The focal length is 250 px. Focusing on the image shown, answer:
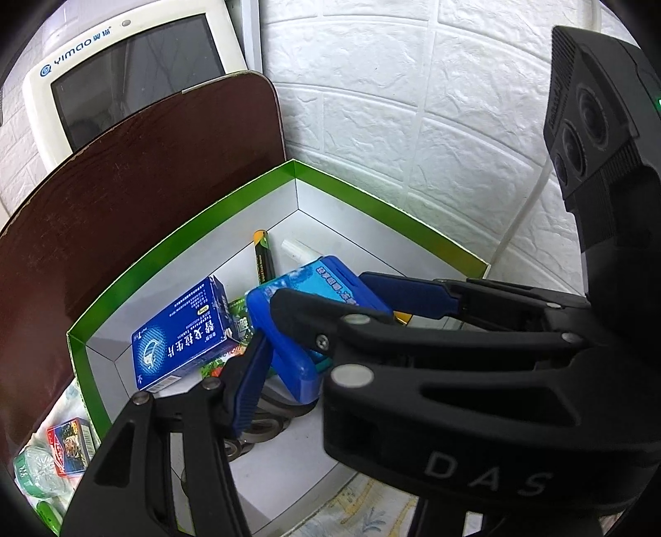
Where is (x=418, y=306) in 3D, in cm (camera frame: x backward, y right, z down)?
(-12.3, 4.4, 1.8)

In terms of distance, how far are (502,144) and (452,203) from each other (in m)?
0.073

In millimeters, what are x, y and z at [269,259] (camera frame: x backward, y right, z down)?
(-234, -58, -10)

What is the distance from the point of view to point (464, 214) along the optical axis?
19.6cm

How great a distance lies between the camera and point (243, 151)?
20.9cm

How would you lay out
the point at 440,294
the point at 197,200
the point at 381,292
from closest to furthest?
the point at 440,294, the point at 381,292, the point at 197,200

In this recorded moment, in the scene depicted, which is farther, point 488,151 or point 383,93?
point 383,93

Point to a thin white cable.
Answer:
[521, 219]

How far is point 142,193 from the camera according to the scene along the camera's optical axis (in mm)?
150

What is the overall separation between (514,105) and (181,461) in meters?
0.355

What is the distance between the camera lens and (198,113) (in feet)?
0.499

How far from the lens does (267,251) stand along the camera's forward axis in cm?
23.8

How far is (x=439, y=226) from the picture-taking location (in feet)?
0.732

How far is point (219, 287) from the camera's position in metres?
0.178

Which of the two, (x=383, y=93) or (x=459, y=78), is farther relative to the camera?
(x=383, y=93)

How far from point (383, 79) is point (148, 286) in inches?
10.30

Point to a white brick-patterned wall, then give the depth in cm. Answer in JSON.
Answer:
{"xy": [413, 103], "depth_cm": 15.8}

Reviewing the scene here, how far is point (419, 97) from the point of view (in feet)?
0.495

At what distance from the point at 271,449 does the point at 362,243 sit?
0.667 feet
